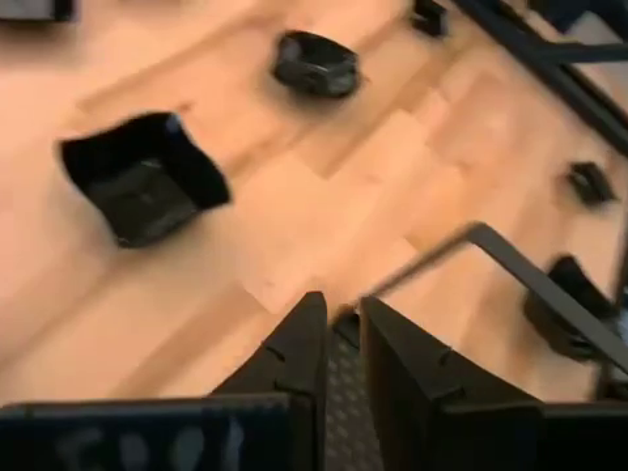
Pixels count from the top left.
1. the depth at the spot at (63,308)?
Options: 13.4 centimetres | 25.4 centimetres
25.4 centimetres
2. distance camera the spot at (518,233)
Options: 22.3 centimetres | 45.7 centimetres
45.7 centimetres
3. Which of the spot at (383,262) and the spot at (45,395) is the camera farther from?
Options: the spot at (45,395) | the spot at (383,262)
the spot at (383,262)
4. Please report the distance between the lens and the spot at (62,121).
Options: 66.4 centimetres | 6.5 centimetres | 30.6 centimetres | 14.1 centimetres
30.6 centimetres
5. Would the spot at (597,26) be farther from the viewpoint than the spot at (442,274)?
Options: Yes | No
Yes
